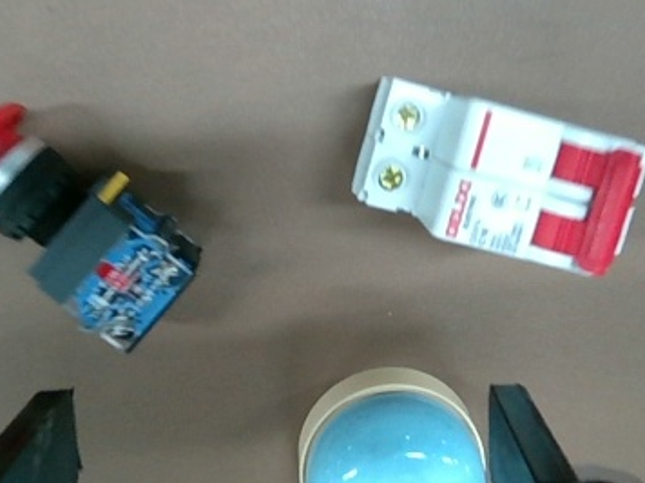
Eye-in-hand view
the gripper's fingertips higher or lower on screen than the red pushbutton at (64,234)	lower
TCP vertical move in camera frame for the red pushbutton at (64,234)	up
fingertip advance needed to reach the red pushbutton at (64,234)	4.4 centimeters
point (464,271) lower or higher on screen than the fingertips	higher
